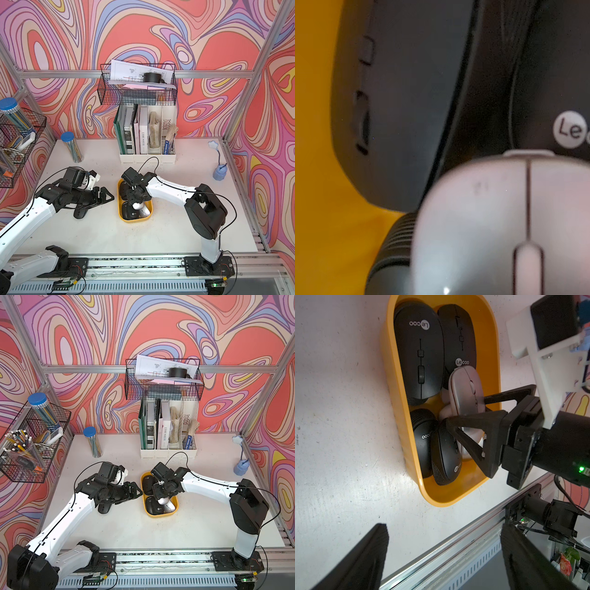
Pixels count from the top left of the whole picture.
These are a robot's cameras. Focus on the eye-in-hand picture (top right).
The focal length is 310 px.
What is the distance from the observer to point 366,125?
0.326ft

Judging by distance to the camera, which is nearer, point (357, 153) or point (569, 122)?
point (569, 122)

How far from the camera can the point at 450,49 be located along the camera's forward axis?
0.276 ft

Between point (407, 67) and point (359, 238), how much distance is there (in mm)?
82

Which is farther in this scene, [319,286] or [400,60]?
[319,286]

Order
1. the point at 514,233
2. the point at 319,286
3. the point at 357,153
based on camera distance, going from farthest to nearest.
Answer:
the point at 319,286
the point at 357,153
the point at 514,233

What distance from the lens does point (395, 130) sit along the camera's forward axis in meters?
0.094

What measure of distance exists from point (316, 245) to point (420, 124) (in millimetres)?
67

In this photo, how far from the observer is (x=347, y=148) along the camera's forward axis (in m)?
0.106

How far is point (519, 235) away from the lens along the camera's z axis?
7.9 cm

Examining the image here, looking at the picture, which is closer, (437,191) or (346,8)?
(437,191)

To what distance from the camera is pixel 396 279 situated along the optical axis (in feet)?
0.434

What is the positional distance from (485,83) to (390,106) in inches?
1.05

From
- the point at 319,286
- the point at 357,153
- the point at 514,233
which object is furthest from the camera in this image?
the point at 319,286

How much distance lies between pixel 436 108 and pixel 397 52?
18 millimetres

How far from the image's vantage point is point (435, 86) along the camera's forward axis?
87 mm

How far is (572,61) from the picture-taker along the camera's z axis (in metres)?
0.083

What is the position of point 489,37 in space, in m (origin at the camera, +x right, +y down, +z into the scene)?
(0.013, -0.027, 0.083)

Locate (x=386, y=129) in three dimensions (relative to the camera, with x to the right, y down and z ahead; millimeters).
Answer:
(-14, -5, 95)

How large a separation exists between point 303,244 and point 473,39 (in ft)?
0.294

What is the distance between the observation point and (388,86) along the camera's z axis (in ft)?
0.307

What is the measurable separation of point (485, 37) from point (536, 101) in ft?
0.070

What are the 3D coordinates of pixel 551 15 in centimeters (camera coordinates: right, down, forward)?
(3.2, -3.6, 8.7)
